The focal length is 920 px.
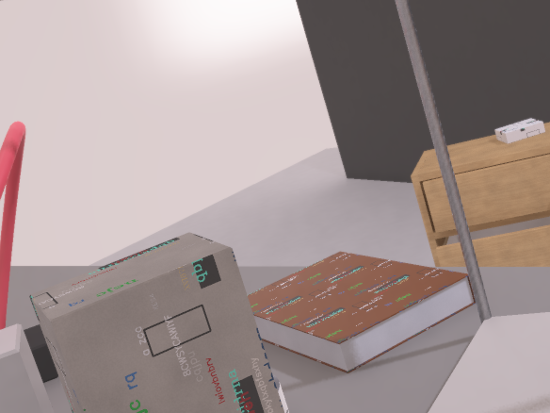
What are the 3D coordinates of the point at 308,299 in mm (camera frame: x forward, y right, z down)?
(804, 29, 81)

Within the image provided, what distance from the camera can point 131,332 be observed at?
1.438ft

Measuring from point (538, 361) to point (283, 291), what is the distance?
303 millimetres

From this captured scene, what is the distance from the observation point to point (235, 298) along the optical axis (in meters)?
0.458

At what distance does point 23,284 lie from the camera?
131.9 centimetres

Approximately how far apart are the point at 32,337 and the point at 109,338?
0.505 meters

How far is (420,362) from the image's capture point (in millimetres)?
673

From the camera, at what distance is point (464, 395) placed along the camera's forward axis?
1.889 ft

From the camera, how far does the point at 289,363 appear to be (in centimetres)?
74.6

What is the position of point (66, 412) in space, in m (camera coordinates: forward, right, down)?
(0.790, -0.177, 0.175)

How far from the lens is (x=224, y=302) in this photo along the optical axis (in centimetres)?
45.6

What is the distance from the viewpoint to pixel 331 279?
2.751 feet

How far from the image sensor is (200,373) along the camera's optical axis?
1.489 ft

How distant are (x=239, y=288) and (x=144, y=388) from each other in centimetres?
6.6

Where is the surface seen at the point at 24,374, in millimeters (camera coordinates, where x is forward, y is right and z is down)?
(554, -149, 100)
